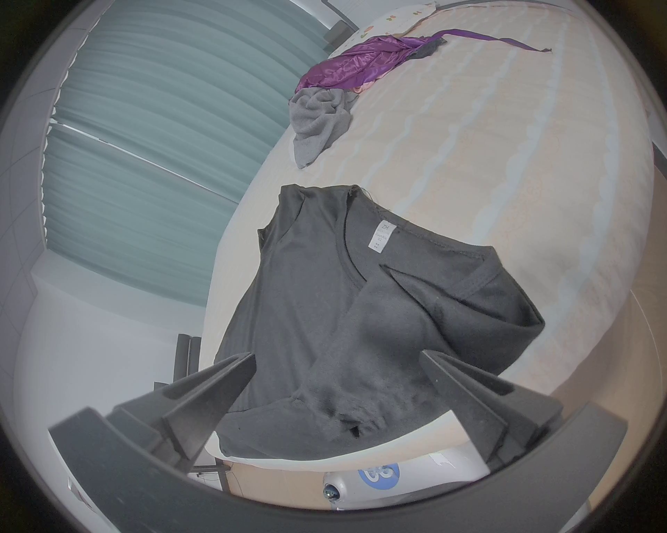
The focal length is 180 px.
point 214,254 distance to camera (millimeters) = 1758
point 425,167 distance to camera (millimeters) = 159
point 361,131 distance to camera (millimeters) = 270
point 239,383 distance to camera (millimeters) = 70
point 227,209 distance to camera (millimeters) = 1489
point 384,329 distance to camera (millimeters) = 129
